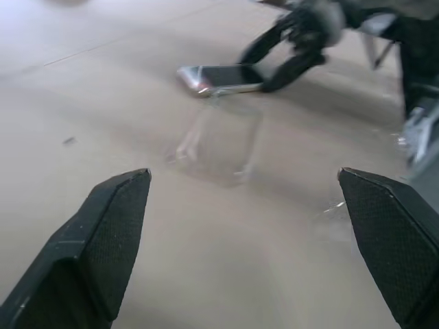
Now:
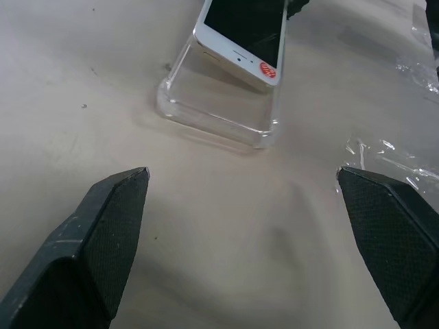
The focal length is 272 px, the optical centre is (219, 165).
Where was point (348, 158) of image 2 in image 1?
[330, 208]
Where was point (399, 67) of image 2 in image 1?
[372, 131]
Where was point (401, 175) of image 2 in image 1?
hidden
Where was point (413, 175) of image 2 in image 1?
hidden
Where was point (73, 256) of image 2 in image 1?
on the gripper
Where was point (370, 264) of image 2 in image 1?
on the gripper
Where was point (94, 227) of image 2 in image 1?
on the gripper
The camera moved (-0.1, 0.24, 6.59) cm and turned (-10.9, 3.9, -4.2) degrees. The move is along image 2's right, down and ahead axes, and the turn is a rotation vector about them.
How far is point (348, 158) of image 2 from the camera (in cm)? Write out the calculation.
Same point in image 1: (330, 208)
Lens distortion: small
Without the rotation = (330, 208) rotated by (10.9, -3.9, 4.2) degrees = (306, 163)
Parallax in x = 306 - 348 = -42 px
Pixels from centre = 306 - 219 = 87 px
Depth = (focal length * move right - pixels from centre * move ahead) / parallax = (272 * (-0.1) - 87 * 6.59) / (-42) = (-27.2 - 573.33) / (-42) = -600.53 / (-42) = 14.3 cm
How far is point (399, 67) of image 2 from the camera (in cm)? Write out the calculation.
Same point in image 1: (372, 131)
Lens distortion: small
Without the rotation = (372, 131) rotated by (10.9, -3.9, 4.2) degrees = (358, 90)
Parallax in x = 358 - 399 = -41 px
Pixels from centre = 358 - 219 = 139 px
Depth = (focal length * move right - pixels from centre * move ahead) / parallax = (272 * (-0.1) - 139 * 6.59) / (-41) = (-27.2 - 916.01) / (-41) = -943.21 / (-41) = 23.0 cm
